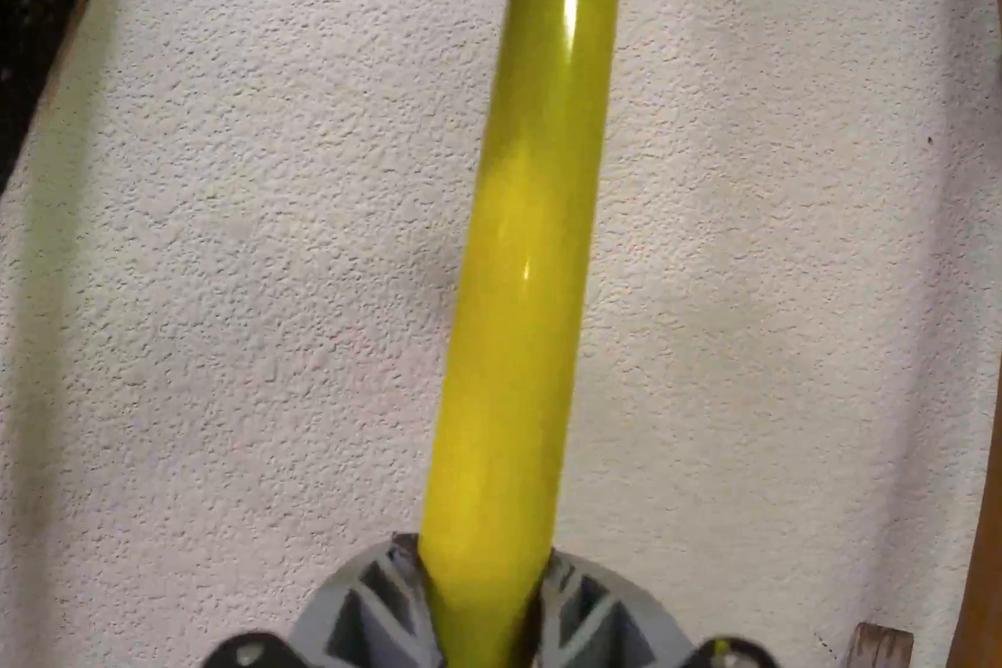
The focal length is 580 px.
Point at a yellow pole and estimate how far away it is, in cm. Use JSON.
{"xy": [490, 504], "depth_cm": 10.5}
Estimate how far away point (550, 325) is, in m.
0.107
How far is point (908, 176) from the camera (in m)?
0.233
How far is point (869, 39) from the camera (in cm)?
23.2
